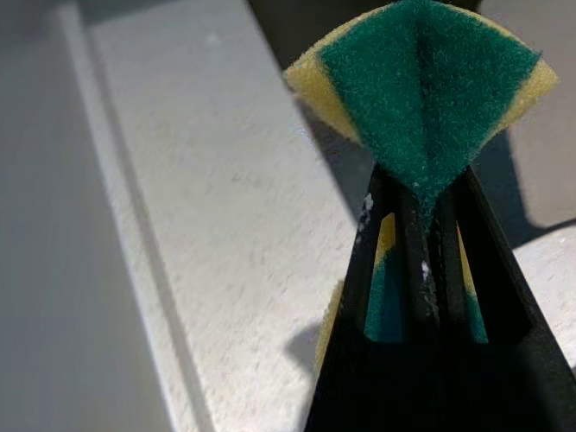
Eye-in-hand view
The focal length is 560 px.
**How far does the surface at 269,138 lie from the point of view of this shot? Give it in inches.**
around 20.5in

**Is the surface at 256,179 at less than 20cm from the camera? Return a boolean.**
false

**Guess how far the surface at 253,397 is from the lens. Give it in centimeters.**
around 42.5cm

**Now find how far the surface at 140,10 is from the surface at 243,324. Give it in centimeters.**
around 35.9cm

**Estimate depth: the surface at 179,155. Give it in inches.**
around 20.6in

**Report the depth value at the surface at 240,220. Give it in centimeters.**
around 48.8cm

